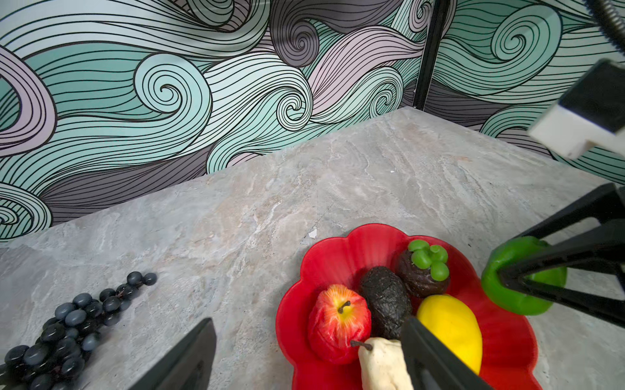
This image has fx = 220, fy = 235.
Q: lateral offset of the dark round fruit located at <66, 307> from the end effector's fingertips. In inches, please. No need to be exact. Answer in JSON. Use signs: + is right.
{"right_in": -12}
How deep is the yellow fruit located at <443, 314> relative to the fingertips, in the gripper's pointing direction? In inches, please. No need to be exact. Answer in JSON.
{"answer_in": 3}
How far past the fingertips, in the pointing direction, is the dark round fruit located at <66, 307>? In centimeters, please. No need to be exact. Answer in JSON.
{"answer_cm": 13}
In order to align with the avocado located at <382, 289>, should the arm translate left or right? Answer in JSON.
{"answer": "right"}
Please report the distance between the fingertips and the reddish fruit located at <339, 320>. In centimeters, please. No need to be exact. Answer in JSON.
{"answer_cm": 14}
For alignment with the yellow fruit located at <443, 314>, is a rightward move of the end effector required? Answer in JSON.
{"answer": true}
